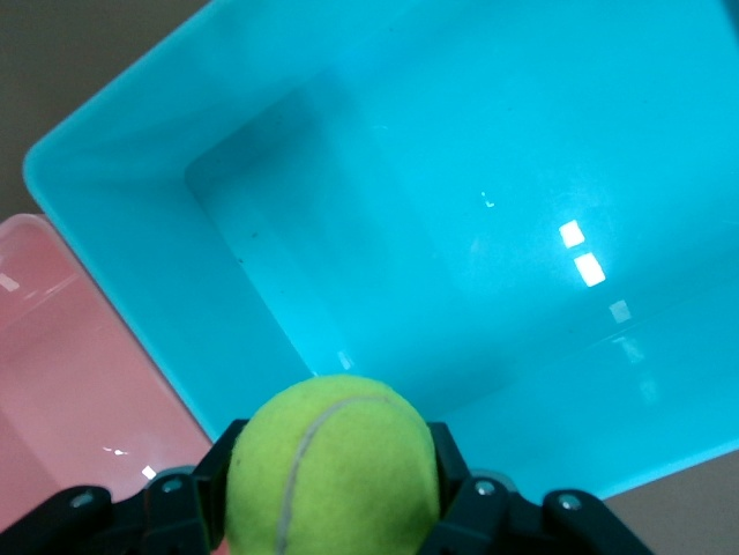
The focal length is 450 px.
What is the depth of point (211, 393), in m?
0.205
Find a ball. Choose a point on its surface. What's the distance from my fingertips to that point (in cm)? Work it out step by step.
Where the fingertips would meet: pixel (342, 442), depth ~ 16.4 cm
Ball: pixel (333, 463), depth ~ 11.3 cm
Ahead = object depth - fingertip depth = 11.3 - 16.4 = -5.1 cm
Right of the fingertips ~ 0.1 cm
Down from the fingertips ~ -1.3 cm
Distance = sqrt(ahead**2 + right**2 + down**2) = sqrt((-5.1)**2 + 0.1**2 + (-1.3)**2) = 5.3 cm
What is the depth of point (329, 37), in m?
0.217
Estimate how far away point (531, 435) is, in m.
0.228
